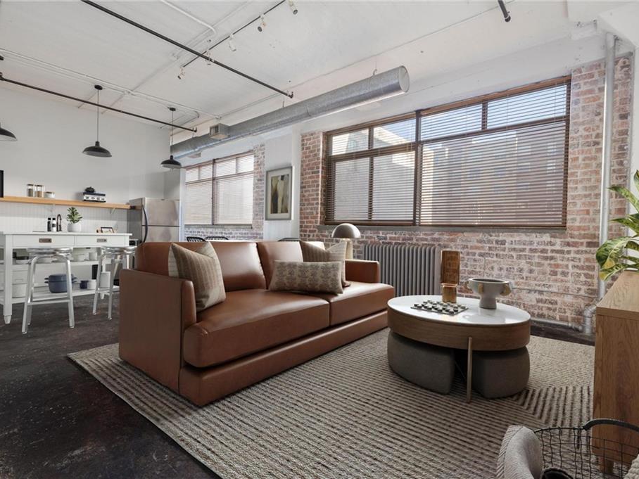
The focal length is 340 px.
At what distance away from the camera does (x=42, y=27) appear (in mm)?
3898

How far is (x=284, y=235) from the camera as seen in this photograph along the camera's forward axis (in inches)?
251

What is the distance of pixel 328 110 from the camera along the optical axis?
15.5 feet

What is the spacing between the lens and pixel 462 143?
453cm

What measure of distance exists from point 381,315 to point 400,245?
66.5 inches

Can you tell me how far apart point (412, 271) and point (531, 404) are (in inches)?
106

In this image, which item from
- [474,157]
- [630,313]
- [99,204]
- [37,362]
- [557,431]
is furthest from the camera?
[99,204]

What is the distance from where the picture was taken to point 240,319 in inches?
81.1

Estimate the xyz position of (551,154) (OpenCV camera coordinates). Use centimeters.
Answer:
(264, -97, 390)

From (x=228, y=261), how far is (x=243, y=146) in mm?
4982

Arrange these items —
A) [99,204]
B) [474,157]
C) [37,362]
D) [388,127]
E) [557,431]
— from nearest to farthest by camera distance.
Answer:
[557,431] → [37,362] → [474,157] → [388,127] → [99,204]

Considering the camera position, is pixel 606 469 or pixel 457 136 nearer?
pixel 606 469

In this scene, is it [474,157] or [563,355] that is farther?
[474,157]

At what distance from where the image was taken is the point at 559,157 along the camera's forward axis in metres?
3.86

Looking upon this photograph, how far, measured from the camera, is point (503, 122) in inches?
167

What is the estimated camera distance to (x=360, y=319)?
3.21 meters

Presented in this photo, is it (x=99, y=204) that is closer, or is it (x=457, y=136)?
(x=457, y=136)

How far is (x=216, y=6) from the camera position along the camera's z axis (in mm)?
3453

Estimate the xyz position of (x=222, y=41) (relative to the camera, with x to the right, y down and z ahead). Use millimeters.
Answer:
(-1180, -2396, 4078)

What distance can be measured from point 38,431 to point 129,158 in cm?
688

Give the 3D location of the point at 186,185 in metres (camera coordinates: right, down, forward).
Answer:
(-3.48, -1.41, 8.82)

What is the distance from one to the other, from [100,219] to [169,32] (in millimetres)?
4511

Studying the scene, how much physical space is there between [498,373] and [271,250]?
2123 millimetres
